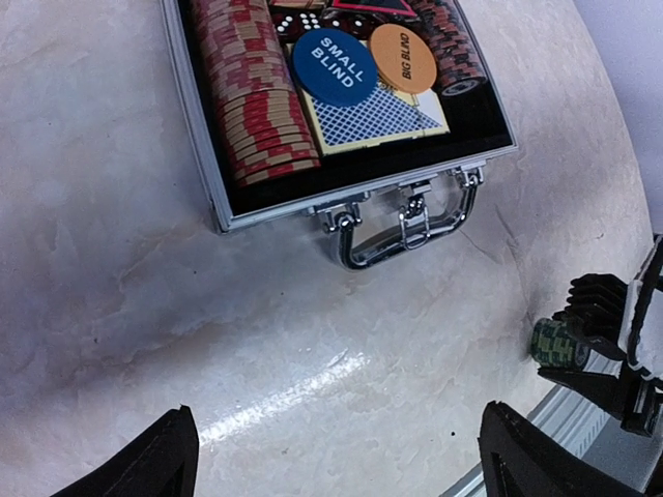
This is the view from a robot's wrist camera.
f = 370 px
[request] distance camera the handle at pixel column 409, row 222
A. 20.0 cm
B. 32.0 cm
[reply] A
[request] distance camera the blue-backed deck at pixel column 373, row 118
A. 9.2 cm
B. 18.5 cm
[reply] B
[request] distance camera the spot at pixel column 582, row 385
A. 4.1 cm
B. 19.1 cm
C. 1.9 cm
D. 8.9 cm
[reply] B
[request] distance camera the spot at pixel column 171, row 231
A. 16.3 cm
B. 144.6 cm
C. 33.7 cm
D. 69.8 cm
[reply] A
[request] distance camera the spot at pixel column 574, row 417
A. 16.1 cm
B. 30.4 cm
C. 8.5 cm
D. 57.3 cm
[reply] B
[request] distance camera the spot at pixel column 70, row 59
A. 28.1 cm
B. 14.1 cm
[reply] B
